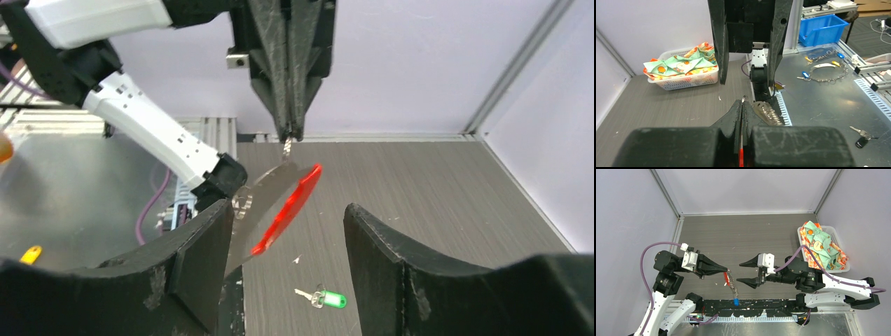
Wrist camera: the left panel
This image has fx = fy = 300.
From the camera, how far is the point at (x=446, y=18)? 0.677 metres from the camera.
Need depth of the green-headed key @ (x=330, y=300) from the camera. I'd say 0.512 metres.
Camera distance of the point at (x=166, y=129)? That's 0.447 metres.
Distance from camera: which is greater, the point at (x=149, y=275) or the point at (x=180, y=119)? The point at (x=180, y=119) is more distant.
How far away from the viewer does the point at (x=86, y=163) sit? 0.643 metres from the camera.
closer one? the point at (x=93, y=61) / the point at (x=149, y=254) The point at (x=149, y=254) is closer.
